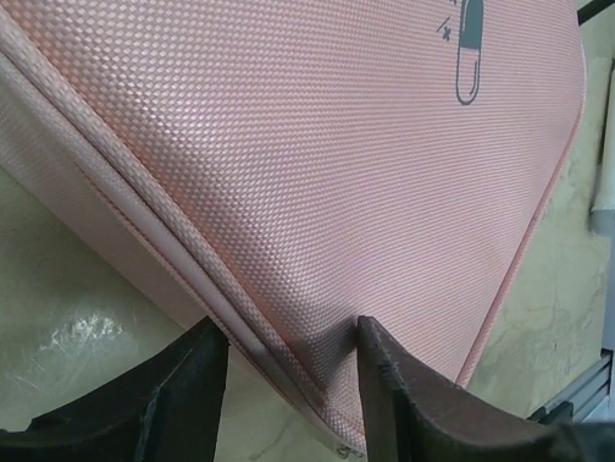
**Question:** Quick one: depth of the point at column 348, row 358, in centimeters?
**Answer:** 13.8 centimeters.

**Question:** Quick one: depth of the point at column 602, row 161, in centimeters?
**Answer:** 59.5 centimeters.

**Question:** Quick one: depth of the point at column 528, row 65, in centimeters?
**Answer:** 20.4 centimeters.

